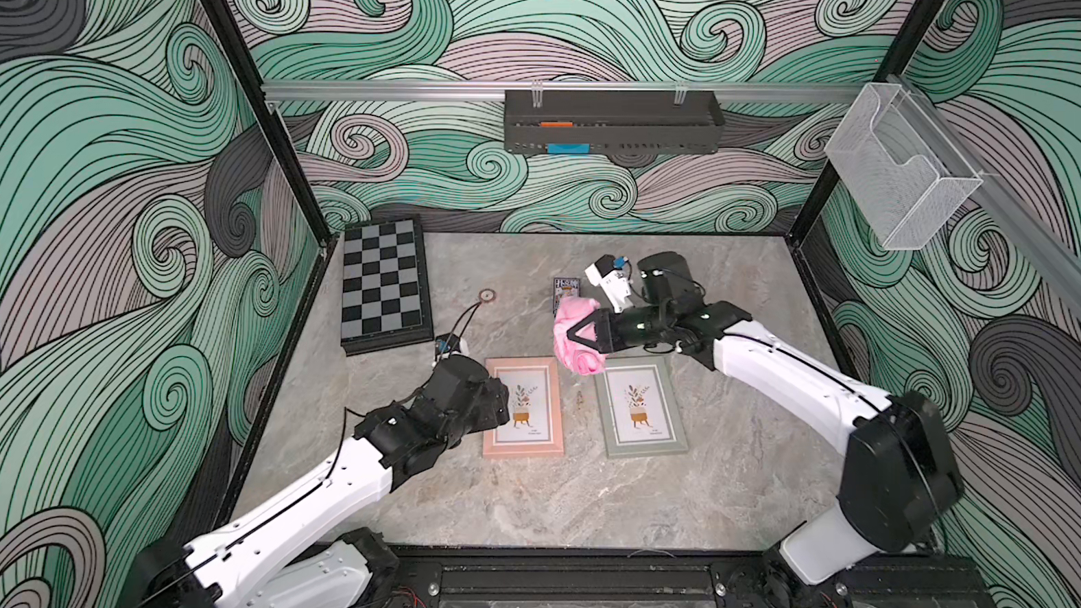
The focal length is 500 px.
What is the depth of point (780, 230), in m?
1.275
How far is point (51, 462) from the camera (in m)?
0.573
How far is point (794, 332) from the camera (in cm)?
106.0
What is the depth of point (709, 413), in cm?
93.6
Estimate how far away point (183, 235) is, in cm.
79.3
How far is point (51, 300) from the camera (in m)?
0.573
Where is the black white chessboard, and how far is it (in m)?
(385, 296), 1.066 m
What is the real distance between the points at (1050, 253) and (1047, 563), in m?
0.415
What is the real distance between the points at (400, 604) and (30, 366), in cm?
55.6
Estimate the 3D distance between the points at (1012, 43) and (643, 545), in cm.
92.6
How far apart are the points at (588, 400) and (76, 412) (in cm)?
74.8
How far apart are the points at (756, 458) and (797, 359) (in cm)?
42.9
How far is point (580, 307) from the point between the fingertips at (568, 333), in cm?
5.3
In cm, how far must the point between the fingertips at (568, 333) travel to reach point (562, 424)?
19.6
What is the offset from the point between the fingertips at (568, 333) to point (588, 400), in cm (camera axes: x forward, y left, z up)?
13.6, -4.6, -14.5
